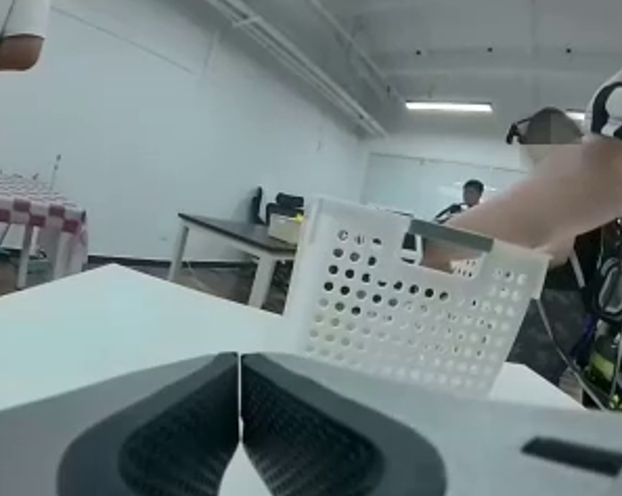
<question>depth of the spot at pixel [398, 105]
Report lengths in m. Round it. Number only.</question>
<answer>5.5</answer>
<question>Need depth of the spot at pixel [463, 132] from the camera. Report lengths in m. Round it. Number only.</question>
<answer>4.9</answer>
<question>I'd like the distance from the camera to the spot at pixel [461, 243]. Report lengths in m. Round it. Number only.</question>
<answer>0.3</answer>
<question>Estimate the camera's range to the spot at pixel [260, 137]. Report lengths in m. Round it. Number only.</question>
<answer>3.9</answer>
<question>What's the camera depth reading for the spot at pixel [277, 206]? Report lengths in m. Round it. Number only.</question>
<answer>3.7</answer>
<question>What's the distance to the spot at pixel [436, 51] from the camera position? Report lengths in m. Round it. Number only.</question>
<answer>4.1</answer>
